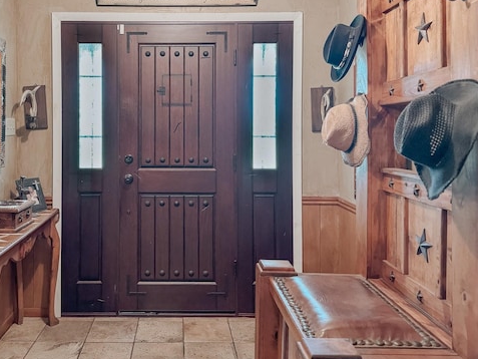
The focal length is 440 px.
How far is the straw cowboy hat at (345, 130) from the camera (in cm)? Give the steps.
Edges: (355, 95), (354, 167)
Real size ≈ 27.5 cm
Size in the image = √((355 − 354)² + (167 − 95)²) = 72 px
Depth = focal length × real size ÷ size in the image = 440 × 27.5 ÷ 72 = 168.1 cm
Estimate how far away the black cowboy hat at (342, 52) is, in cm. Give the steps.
Edges: (364, 16), (330, 79)
Real size ≈ 29.4 cm
Size in the image = √((364 − 330)² + (79 − 16)²) = 72 px
Depth = focal length × real size ÷ size in the image = 440 × 29.4 ÷ 72 = 179.7 cm
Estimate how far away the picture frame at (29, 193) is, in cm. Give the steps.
Edges: (26, 177), (34, 211)
Real size ≈ 24.0 cm
Size in the image = √((34 − 26)² + (211 − 177)²) = 35 px
Depth = focal length × real size ÷ size in the image = 440 × 24.0 ÷ 35 = 301.7 cm
